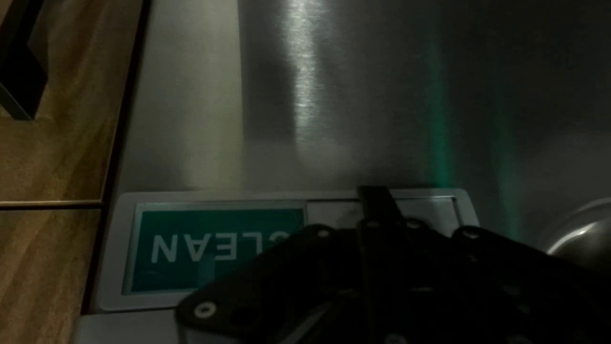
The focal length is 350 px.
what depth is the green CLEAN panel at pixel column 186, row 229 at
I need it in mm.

161 millimeters

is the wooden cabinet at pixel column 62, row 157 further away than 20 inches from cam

no

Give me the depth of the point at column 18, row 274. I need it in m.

0.165 meters

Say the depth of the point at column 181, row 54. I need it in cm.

21.3 centimeters

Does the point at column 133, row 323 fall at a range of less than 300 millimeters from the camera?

yes

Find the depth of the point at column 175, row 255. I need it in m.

0.155 meters

